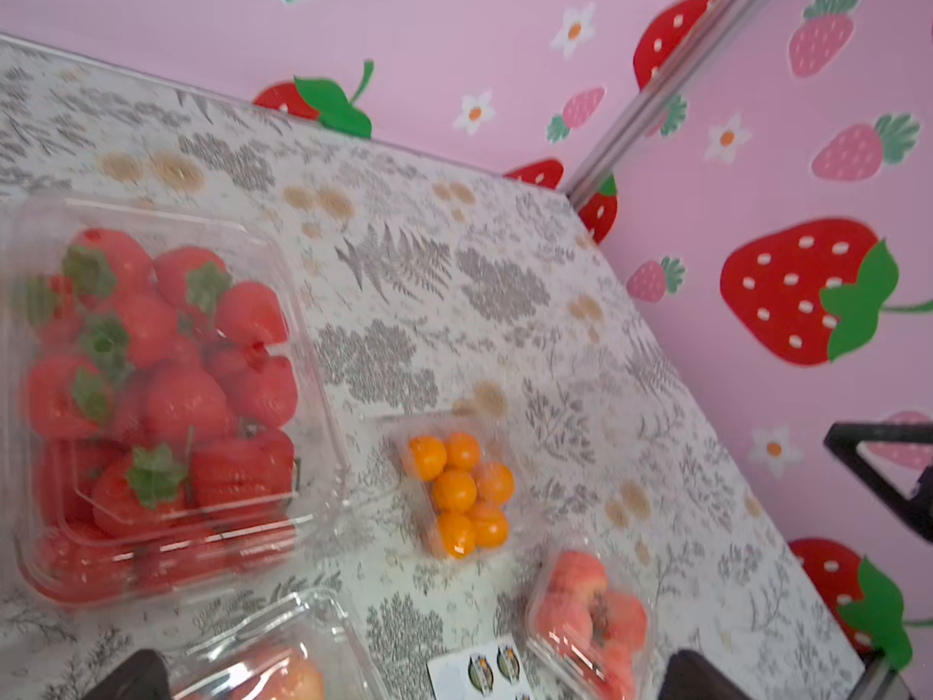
Please estimate how far the strawberry box @ 589,617 lies ahead of the gripper tips along its pointing axis. Measure in inches.
7
Looking down from my wrist, is the strawberry box @ 589,617 off to my left? Write 1 for yes and 0 for no.
0
